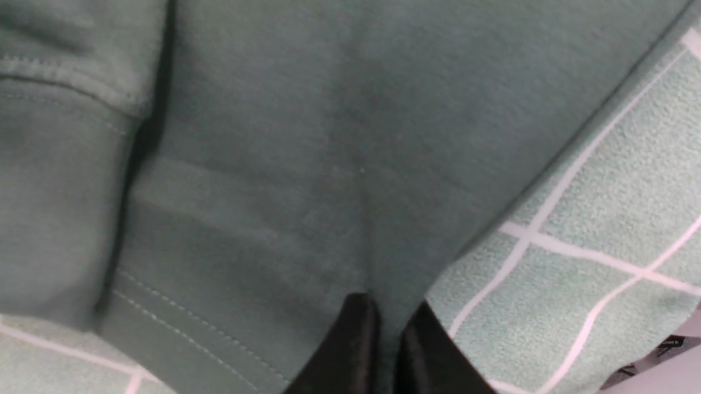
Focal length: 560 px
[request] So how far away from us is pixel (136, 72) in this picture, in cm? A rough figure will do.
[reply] 12 cm.
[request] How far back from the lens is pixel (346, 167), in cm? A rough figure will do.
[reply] 13 cm.
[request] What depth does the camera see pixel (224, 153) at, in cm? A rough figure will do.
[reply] 13 cm.
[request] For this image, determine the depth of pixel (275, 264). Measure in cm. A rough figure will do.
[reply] 14 cm.
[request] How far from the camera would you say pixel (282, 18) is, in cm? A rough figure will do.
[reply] 12 cm.
